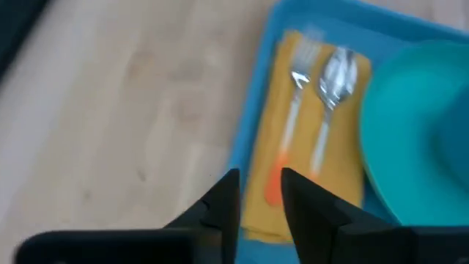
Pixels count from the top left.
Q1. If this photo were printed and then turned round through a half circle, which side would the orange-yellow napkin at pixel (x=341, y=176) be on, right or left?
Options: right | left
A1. left

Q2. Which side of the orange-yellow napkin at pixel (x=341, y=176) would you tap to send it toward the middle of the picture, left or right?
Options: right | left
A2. right

